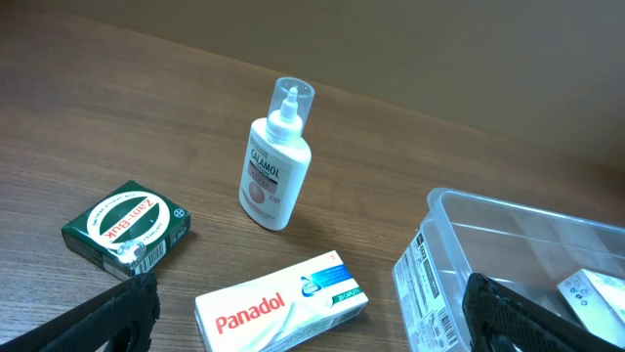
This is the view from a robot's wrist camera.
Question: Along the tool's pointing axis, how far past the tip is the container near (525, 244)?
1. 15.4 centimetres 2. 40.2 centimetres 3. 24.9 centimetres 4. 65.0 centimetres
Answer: 1. 15.4 centimetres

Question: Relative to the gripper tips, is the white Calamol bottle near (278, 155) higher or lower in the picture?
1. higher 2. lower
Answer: 1. higher

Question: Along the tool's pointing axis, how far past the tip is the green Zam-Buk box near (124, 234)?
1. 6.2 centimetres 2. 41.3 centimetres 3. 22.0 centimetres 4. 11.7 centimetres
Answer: 4. 11.7 centimetres

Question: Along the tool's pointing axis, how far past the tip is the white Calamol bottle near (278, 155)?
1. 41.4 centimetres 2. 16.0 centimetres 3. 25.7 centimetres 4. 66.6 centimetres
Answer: 2. 16.0 centimetres

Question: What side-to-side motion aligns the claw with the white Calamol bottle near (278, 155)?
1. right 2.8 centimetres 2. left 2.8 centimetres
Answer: 2. left 2.8 centimetres

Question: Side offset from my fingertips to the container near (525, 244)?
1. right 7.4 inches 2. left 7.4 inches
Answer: 1. right 7.4 inches

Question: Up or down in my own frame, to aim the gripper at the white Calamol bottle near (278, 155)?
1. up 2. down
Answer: 2. down

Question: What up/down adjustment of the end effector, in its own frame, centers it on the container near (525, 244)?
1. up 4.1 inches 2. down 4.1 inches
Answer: 2. down 4.1 inches

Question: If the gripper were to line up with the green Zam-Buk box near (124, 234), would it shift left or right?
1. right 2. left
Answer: 2. left

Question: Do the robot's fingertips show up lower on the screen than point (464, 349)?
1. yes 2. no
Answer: 2. no

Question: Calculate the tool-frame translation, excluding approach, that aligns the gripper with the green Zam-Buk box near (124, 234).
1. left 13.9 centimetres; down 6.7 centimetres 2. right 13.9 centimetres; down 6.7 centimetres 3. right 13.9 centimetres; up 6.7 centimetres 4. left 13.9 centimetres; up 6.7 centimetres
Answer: 1. left 13.9 centimetres; down 6.7 centimetres

